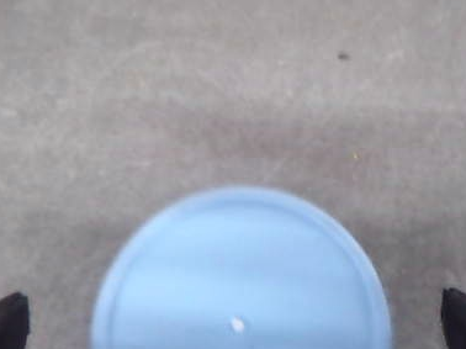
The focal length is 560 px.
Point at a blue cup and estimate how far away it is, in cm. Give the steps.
Location: (242, 326)
Edge pixels: (90, 330), (390, 330)
Apparent size = 390 - 90 = 300 px
Physical size ≈ 5.6 cm
Distance = focal length · physical size / apparent size = 560 · 5.6 / 300 = 10.5 cm
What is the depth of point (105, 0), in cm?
28.8
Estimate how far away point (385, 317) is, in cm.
10.3
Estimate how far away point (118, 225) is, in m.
0.233
